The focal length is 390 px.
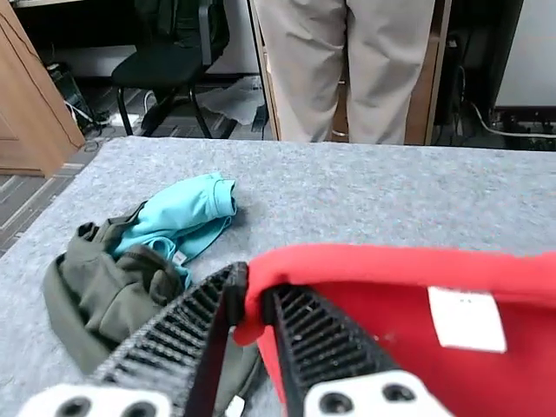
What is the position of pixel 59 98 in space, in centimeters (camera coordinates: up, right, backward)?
(47.6, -94.6, -181.2)

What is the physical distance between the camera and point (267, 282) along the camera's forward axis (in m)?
0.120

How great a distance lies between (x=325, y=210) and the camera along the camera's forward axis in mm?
479

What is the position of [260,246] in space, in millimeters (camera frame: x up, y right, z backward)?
(-51, -8, -463)

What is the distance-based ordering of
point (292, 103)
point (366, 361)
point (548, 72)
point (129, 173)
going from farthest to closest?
1. point (548, 72)
2. point (292, 103)
3. point (129, 173)
4. point (366, 361)

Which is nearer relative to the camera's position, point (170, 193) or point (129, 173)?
point (170, 193)

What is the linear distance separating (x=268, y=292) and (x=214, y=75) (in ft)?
7.000

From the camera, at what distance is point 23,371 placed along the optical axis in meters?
0.418

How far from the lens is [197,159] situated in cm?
62.0

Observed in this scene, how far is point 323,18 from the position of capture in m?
0.688

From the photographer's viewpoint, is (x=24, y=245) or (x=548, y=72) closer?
(x=24, y=245)

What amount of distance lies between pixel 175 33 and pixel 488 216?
1.652 metres

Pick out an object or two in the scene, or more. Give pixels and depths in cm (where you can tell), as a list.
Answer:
- white label (464, 318)
- olive shirt (104, 290): 39.8 cm
- teal shirt (178, 216): 44.1 cm

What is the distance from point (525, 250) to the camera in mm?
381

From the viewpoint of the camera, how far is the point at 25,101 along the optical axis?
5.468 ft

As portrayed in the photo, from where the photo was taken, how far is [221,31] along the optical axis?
160.0 cm

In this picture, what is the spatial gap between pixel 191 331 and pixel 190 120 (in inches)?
73.18
